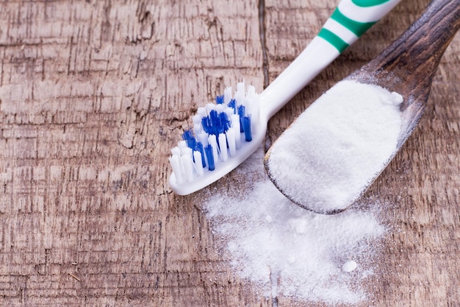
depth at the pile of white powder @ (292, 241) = 226 millimetres
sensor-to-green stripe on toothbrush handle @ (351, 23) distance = 249 millimetres
